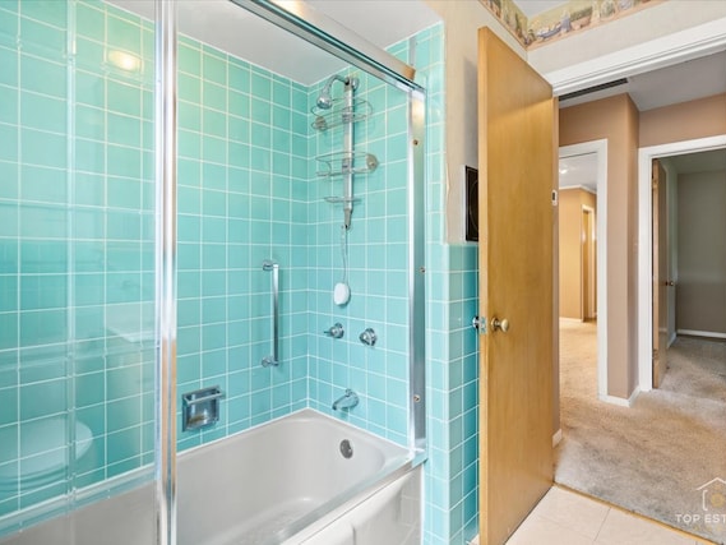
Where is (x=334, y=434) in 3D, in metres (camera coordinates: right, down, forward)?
(-0.14, 0.83, 1.96)

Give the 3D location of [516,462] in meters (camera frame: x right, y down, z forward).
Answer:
(0.68, 0.84, 1.69)

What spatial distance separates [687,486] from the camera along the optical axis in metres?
1.95

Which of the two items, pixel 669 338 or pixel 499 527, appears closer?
pixel 499 527

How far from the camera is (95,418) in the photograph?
1435 millimetres

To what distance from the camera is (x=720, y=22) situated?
151 centimetres

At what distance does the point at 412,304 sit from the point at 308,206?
3.14 feet

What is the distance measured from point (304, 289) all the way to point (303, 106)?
3.44 ft

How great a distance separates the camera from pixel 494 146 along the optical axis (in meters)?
1.51

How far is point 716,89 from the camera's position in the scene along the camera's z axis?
2.94 metres

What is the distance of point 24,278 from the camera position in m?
1.29

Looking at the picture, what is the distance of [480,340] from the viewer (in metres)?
1.48

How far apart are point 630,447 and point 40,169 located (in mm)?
3318

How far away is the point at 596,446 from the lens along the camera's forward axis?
7.88 feet

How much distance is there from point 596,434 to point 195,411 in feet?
8.27

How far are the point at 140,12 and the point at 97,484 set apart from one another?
1.82 m

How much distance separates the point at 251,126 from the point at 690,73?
3040mm

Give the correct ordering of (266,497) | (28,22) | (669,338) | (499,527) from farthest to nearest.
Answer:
(669,338)
(266,497)
(499,527)
(28,22)

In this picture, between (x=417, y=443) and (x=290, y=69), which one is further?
(x=290, y=69)

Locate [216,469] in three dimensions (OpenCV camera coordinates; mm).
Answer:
(-675, 904, 1756)

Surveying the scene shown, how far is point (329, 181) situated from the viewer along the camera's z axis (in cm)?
211

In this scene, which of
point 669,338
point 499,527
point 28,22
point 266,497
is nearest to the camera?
point 28,22

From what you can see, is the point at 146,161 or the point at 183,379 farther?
the point at 183,379
